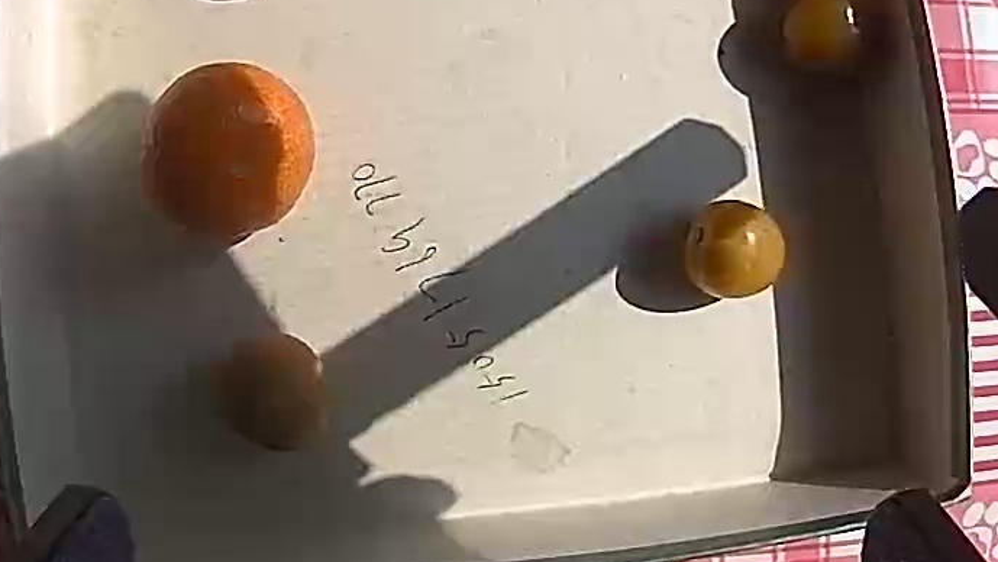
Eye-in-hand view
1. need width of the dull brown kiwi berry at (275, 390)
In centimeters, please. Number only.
2.2
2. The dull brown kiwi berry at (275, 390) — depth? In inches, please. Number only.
7.2
